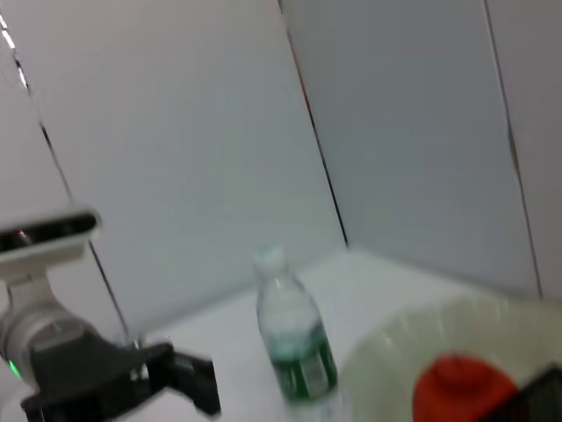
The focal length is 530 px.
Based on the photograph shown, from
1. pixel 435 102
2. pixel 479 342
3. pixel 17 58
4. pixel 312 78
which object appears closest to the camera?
pixel 479 342

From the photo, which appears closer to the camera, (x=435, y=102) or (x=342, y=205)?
(x=435, y=102)

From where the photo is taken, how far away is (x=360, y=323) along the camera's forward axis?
0.684m

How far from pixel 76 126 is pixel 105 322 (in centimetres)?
30.4

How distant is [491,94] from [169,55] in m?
0.485

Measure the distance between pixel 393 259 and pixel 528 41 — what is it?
16.78 inches

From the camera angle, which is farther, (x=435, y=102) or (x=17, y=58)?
(x=17, y=58)

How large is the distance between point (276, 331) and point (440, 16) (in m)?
0.378

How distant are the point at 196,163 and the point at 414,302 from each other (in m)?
0.401

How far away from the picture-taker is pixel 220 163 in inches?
34.28

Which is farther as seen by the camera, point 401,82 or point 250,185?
point 250,185

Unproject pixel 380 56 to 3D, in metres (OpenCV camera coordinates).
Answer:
(0.122, -0.202, 0.694)

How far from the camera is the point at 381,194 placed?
0.813 m

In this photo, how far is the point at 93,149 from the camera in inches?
31.35

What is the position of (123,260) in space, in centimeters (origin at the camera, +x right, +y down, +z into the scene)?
(-25.6, 7.6, 83.6)

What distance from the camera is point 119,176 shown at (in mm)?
816

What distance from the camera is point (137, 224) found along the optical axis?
2.744 feet

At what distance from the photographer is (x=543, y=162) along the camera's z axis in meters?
0.532

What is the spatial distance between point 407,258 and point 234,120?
352 mm

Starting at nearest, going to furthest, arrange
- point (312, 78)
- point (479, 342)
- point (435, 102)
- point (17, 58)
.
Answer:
point (479, 342) → point (435, 102) → point (17, 58) → point (312, 78)

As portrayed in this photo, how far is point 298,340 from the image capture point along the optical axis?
0.488 m

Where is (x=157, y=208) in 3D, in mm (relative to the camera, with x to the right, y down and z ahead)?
(-204, -5, 844)

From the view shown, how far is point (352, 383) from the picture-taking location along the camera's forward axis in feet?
1.569
